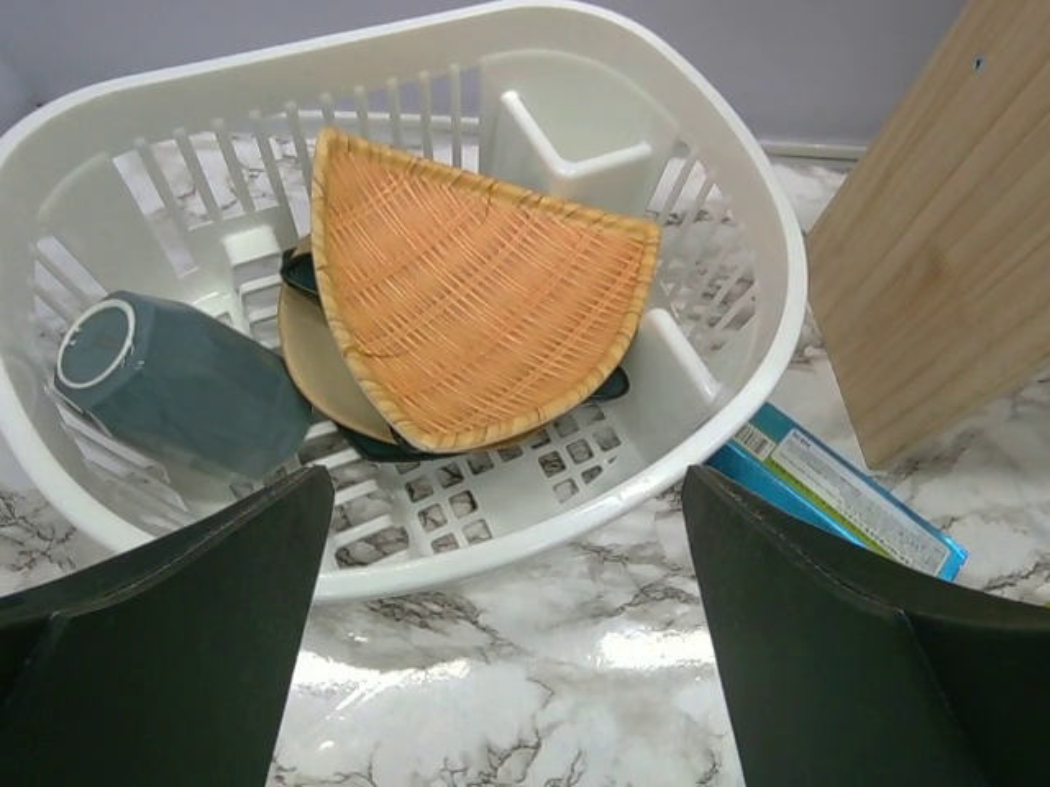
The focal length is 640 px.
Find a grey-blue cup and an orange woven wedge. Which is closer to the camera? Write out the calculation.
Grey-blue cup: at (181, 386), depth ≈ 30.7 cm
Orange woven wedge: at (483, 299), depth ≈ 41.8 cm
Depths: 30.7 < 41.8
Closer: grey-blue cup
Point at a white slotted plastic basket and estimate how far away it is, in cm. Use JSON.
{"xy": [158, 184], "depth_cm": 38.8}
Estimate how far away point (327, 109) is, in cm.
40.3
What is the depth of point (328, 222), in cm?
38.5
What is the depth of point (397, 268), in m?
0.41
